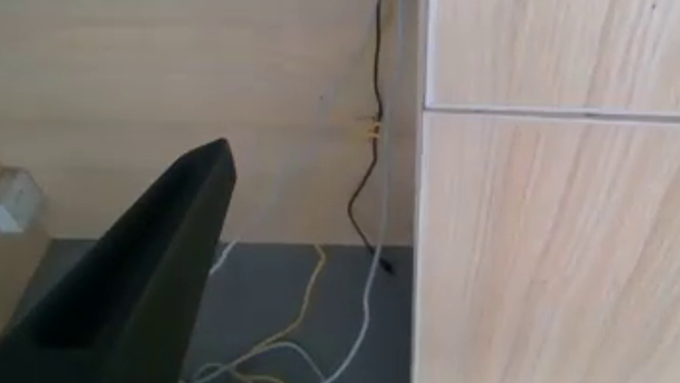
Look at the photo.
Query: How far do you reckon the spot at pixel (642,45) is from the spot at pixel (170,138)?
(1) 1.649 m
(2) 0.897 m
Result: (2)
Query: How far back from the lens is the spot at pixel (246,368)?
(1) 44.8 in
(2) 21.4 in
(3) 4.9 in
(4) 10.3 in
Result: (1)
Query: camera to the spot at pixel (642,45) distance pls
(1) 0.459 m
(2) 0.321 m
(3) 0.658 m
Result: (2)
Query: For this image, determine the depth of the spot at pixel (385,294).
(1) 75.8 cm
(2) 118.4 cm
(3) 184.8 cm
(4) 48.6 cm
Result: (2)
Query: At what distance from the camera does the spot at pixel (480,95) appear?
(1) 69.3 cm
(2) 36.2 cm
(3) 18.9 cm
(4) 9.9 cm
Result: (2)
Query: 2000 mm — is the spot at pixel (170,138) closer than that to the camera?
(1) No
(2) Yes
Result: (2)
